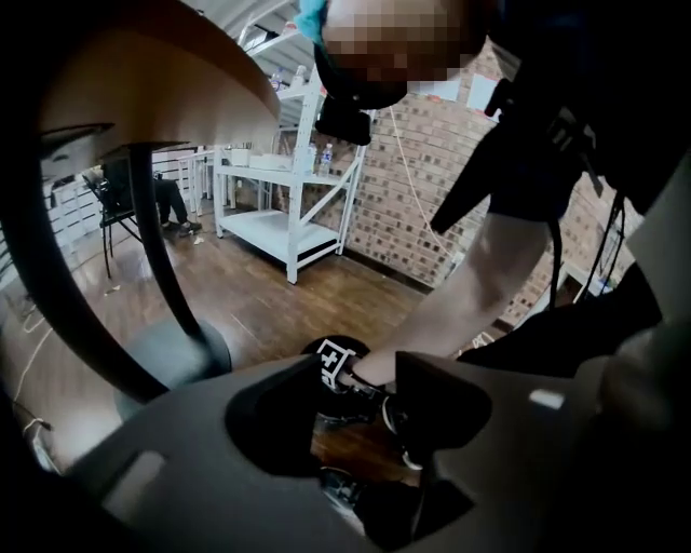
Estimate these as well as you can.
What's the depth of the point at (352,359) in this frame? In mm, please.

Roughly 329mm.

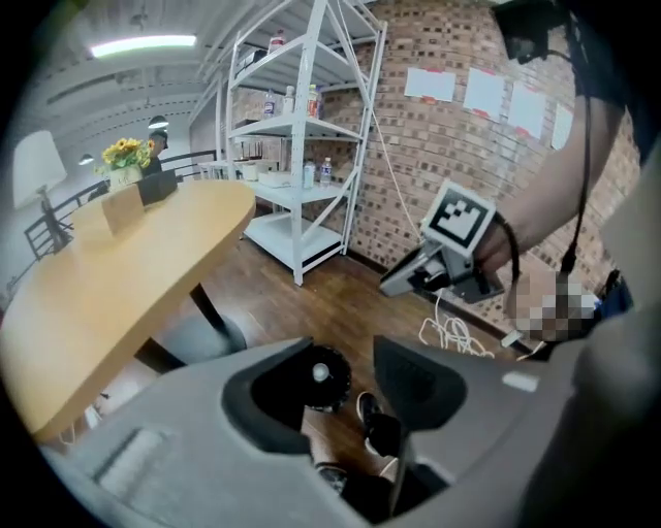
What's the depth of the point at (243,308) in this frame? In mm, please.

Roughly 858mm.

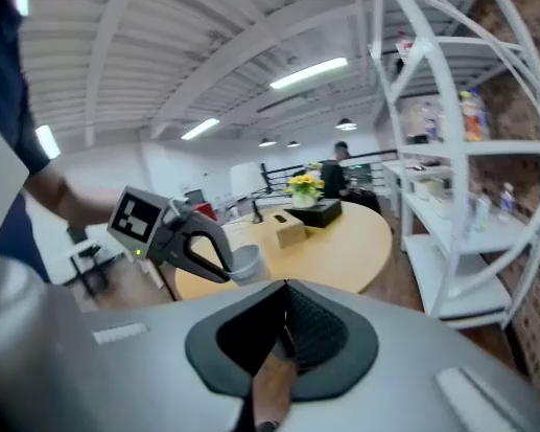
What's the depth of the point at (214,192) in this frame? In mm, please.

Roughly 4981mm.

